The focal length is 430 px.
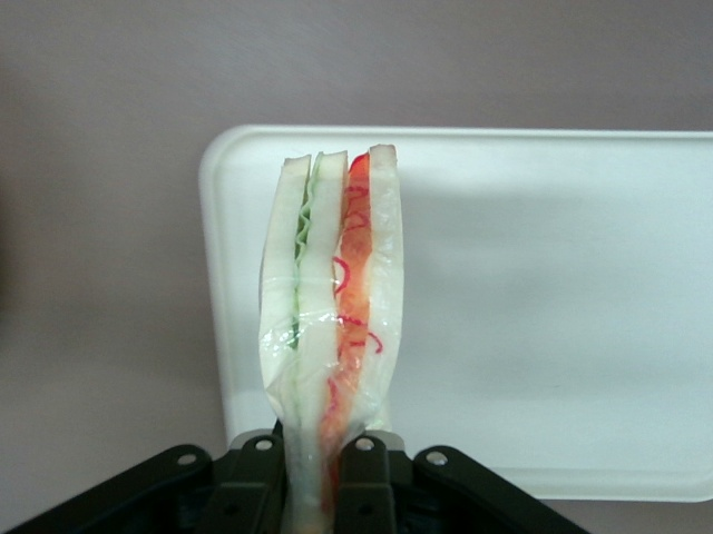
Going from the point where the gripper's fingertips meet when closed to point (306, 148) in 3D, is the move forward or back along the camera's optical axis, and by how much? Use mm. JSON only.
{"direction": "forward", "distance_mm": 94}

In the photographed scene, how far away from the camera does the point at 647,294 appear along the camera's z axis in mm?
283

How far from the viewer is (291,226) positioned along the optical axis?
159 mm

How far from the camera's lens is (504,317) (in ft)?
0.953

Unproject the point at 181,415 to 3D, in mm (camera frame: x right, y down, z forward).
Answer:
(-134, 107, 322)

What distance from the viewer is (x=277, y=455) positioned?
113 mm

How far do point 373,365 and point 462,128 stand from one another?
0.170m

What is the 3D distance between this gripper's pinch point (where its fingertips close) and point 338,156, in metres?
0.101

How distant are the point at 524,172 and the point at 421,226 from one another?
6.9 centimetres

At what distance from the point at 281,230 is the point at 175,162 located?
0.144 meters

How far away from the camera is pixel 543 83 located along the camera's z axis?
0.245 meters

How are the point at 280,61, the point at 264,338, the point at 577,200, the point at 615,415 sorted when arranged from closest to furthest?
the point at 264,338, the point at 280,61, the point at 577,200, the point at 615,415

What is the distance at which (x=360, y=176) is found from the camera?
167 mm

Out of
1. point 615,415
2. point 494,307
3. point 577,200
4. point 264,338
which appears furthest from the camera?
point 615,415

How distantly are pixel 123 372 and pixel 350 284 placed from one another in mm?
244

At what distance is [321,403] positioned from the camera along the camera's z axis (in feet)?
0.450

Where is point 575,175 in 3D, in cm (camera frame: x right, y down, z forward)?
(13.1, -5.9, 26.0)

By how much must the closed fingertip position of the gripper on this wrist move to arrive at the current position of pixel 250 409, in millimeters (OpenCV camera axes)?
(-68, 48, 152)

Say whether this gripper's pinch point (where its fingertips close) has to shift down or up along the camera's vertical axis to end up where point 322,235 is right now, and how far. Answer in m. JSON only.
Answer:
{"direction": "up", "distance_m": 0.066}

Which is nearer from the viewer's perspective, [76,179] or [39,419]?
[76,179]

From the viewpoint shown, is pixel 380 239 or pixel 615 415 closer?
pixel 380 239

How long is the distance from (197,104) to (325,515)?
22.9 centimetres

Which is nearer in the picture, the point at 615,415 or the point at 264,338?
the point at 264,338

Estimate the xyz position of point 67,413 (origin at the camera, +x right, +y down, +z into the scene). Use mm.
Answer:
(-220, 106, 323)

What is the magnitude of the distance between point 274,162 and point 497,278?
0.159 meters

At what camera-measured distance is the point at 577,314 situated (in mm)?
289

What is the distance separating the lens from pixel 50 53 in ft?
0.805
